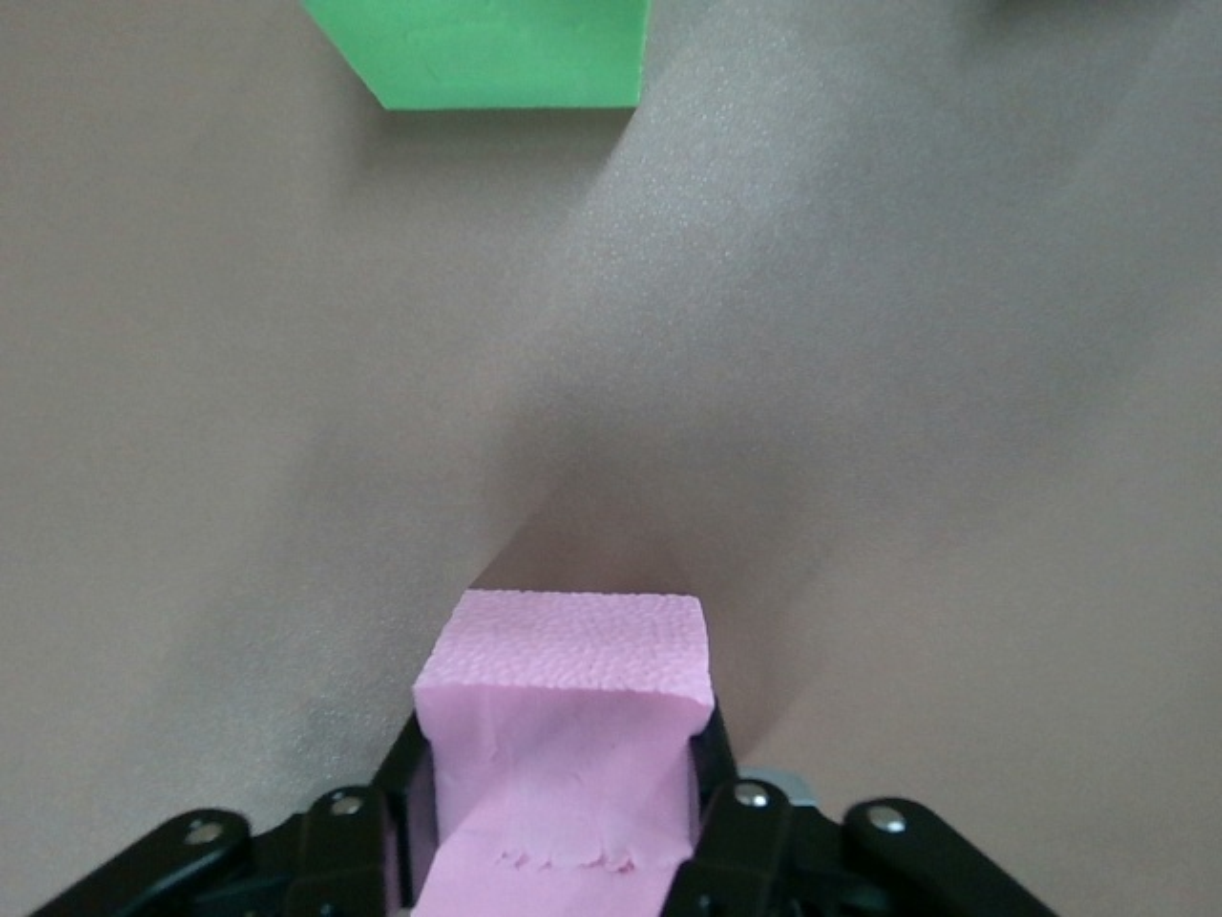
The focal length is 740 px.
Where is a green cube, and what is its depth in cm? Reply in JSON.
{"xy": [426, 56], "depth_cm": 14.6}
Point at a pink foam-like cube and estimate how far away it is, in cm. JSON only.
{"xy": [562, 702], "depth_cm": 13.6}
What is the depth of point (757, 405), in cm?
18.7
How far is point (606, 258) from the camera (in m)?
0.18
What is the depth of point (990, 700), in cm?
19.6
